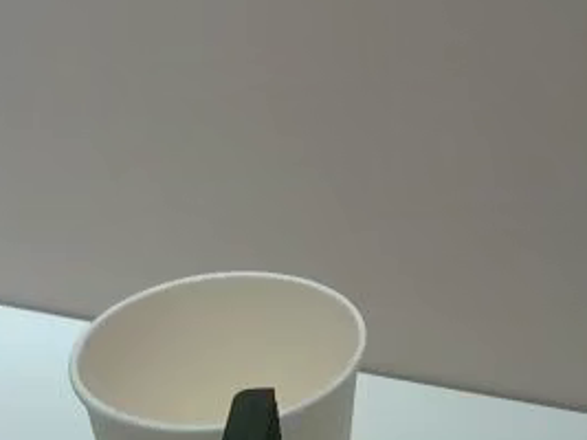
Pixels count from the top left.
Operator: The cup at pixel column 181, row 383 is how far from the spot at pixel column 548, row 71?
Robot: I'd say 193 millimetres.
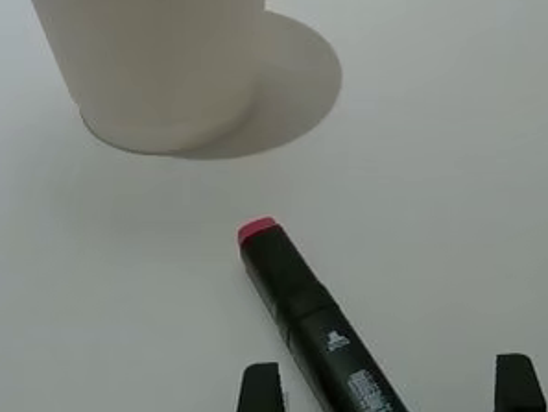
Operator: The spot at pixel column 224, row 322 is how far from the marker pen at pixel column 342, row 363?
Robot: I'd say 47 millimetres.
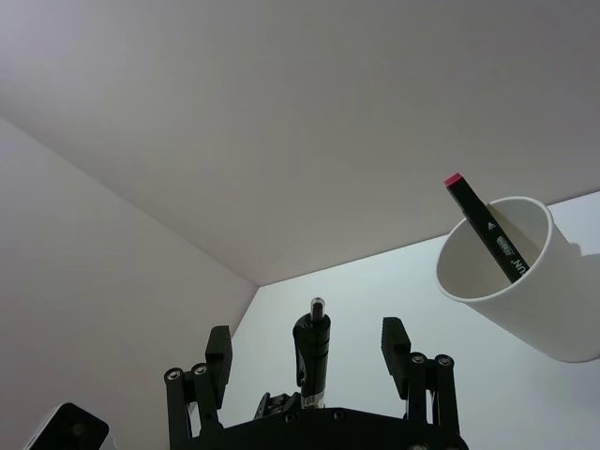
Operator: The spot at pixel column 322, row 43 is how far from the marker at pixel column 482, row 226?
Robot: I'd say 216 millimetres.
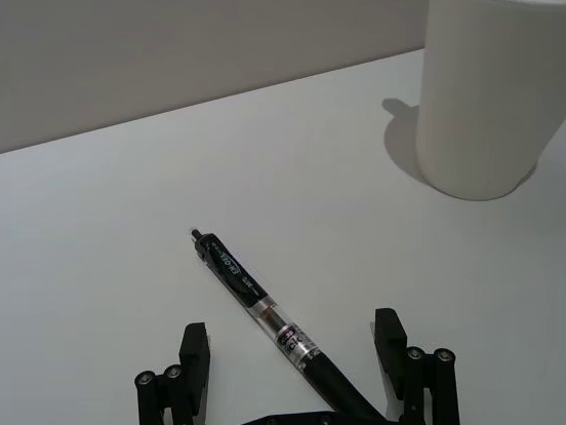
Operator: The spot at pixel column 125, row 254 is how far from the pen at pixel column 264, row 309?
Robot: I'd say 90 millimetres.
